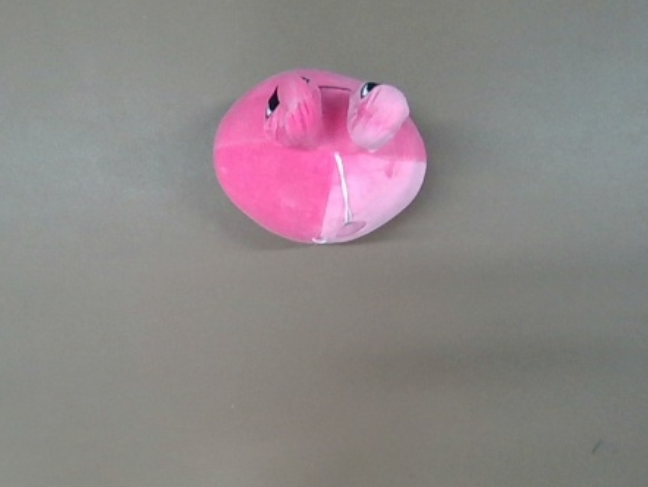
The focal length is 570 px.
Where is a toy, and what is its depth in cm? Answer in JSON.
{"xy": [318, 151], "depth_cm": 45.0}
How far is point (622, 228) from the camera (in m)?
0.582
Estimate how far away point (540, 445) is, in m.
0.635
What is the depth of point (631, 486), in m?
0.640
